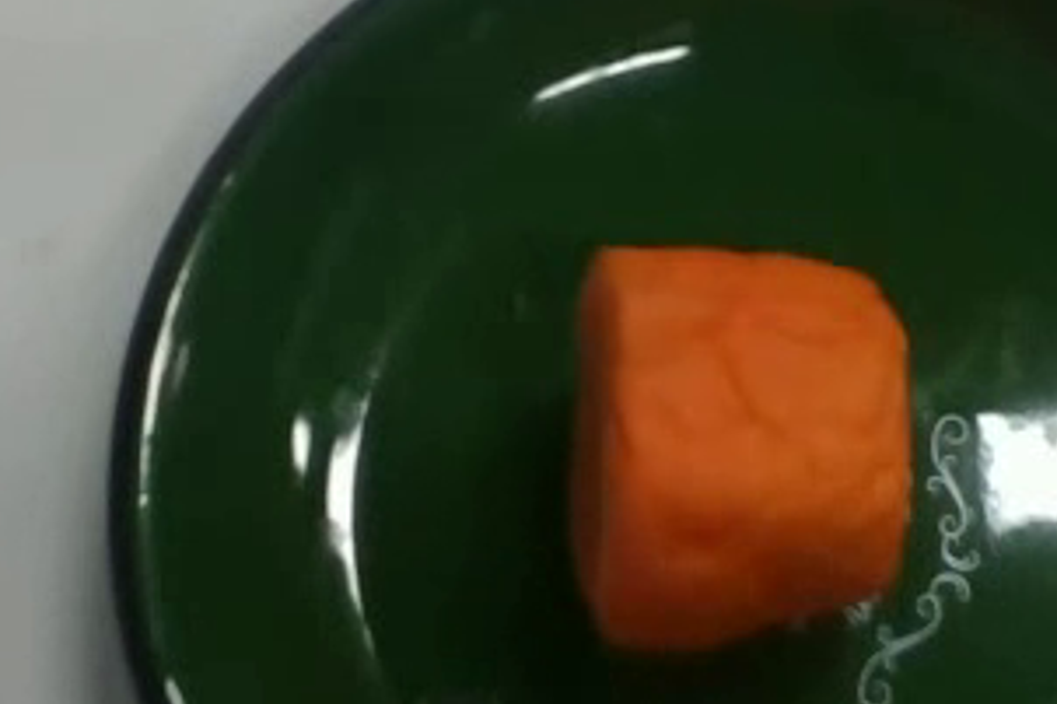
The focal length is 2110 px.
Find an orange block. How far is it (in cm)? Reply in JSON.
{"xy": [743, 404], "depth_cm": 30.3}
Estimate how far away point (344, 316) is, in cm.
34.8
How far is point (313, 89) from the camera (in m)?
0.349
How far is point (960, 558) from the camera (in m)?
0.336
